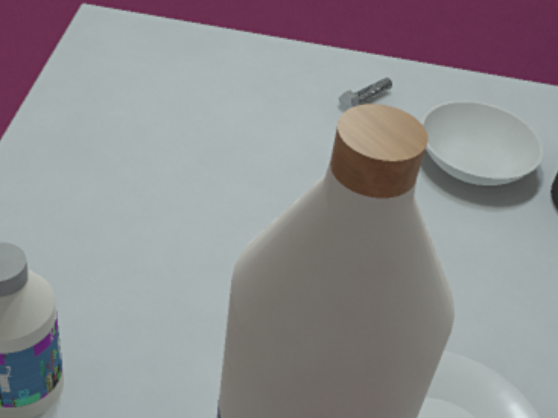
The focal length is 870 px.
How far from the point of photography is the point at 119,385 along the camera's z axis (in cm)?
57.0

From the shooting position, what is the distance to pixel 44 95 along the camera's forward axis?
0.792 m

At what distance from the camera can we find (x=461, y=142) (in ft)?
2.636

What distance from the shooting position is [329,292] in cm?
29.7

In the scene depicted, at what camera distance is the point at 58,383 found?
0.550 meters

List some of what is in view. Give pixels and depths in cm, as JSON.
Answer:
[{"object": "bowl", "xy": [481, 142], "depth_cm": 80.6}, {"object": "bolt", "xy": [364, 95], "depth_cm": 82.5}, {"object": "bottle", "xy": [9, 335], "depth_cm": 48.8}]
